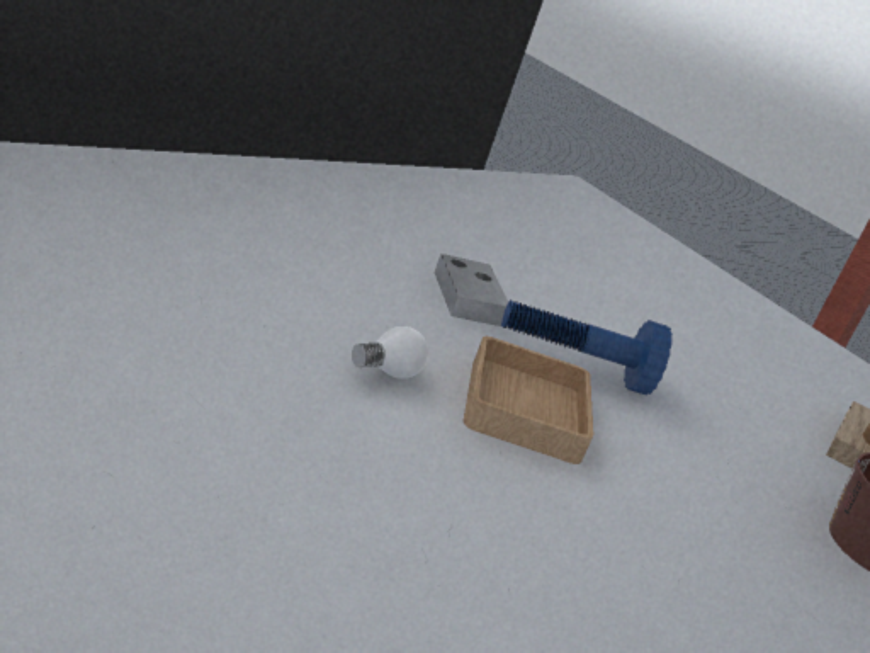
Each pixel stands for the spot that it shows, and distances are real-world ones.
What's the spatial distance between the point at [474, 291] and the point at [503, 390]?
About 0.107 m
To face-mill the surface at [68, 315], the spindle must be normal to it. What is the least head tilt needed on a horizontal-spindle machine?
About 90°
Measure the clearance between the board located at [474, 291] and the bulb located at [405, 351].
About 0.092 m
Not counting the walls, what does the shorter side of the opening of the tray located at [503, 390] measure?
About 0.065 m
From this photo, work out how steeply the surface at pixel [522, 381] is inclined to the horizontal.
About 1°
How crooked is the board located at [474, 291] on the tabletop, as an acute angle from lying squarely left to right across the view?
About 80°
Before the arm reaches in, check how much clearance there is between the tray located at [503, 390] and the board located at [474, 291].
About 0.055 m
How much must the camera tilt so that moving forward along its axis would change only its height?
About 65°
